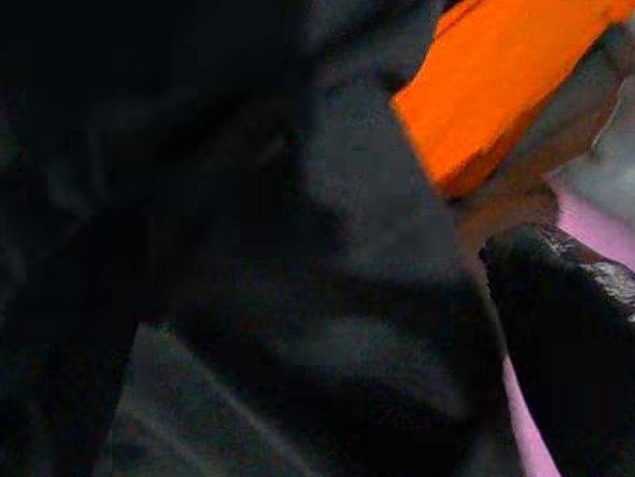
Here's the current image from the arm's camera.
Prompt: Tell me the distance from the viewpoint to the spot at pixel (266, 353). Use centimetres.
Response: 10.0 cm

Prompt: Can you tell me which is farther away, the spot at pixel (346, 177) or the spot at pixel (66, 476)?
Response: the spot at pixel (346, 177)

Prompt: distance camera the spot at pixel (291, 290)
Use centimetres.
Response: 10.0 cm

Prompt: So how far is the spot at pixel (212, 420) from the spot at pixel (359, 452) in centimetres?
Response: 3.1 cm

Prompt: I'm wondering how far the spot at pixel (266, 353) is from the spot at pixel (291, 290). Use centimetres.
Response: 1.3 cm

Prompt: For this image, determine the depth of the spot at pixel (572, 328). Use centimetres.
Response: 7.7 cm

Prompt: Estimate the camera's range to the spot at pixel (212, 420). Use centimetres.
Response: 10.9 cm

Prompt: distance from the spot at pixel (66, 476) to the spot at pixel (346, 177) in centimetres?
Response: 6.1 cm

